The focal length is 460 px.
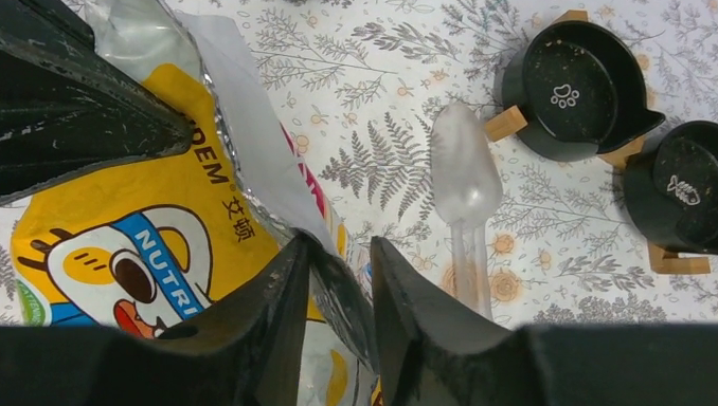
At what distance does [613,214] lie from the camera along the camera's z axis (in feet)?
1.54

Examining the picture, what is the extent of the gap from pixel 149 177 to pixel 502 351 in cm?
16.0

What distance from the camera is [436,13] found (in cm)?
45.5

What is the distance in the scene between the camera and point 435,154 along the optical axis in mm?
434

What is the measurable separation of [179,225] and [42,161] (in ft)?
0.19

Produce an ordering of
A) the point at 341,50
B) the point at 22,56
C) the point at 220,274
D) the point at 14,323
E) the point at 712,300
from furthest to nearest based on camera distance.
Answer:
the point at 712,300 → the point at 341,50 → the point at 14,323 → the point at 220,274 → the point at 22,56

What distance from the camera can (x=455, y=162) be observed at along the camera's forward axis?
0.43 metres

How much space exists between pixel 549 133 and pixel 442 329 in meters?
0.37

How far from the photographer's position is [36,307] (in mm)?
201

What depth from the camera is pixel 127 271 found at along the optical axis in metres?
0.19

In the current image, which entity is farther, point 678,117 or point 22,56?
point 678,117

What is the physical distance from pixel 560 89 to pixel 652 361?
463 millimetres

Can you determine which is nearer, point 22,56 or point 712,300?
point 22,56

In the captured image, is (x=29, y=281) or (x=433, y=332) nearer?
(x=433, y=332)

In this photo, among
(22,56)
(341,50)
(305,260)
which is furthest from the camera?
(341,50)

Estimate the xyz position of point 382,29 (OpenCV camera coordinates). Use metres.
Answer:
(0.023, -0.168, 0.440)

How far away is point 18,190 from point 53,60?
0.04 metres

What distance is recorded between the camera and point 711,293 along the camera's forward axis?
0.48 metres

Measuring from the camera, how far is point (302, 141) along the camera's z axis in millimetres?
408

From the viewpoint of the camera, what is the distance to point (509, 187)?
0.45 m

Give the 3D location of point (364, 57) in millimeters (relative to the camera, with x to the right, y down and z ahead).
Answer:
(5, -138, 431)

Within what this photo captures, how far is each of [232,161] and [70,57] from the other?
1.89 inches

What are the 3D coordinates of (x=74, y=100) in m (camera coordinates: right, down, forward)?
(-0.076, -0.027, 0.118)
